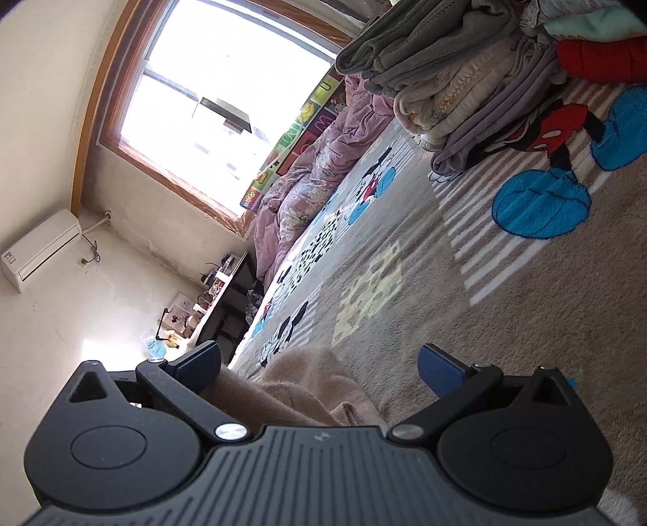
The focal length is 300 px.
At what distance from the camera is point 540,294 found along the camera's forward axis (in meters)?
0.161

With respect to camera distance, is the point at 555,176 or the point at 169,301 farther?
the point at 169,301

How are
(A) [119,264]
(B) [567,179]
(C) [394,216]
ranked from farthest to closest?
(A) [119,264]
(C) [394,216]
(B) [567,179]

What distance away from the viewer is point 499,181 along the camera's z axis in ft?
0.887

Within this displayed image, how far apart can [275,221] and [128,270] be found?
1472 millimetres

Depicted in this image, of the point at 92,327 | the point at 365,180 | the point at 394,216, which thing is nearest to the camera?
the point at 394,216

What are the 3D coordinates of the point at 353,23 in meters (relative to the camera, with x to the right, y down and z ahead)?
(0.187, -1.385, 1.240)

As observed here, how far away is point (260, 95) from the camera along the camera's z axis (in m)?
1.663

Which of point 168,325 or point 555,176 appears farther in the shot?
point 168,325

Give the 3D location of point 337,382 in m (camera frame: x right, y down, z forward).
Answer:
(0.018, 0.112, 0.296)

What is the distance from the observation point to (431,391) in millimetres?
207

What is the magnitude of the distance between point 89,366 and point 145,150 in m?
2.501

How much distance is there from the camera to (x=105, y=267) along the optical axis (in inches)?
81.52

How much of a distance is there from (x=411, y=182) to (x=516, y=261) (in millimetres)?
360

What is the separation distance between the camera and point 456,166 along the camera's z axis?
0.366 meters

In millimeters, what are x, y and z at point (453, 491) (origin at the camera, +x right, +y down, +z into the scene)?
(23, 37, 38)

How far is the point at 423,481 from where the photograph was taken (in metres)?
0.041

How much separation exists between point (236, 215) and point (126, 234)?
119.5 centimetres

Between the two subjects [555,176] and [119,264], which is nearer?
[555,176]

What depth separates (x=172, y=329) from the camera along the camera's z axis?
1.973m

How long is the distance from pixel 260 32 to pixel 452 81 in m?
1.771

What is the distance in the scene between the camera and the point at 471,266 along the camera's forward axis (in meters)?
0.249

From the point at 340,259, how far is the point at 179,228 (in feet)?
6.628
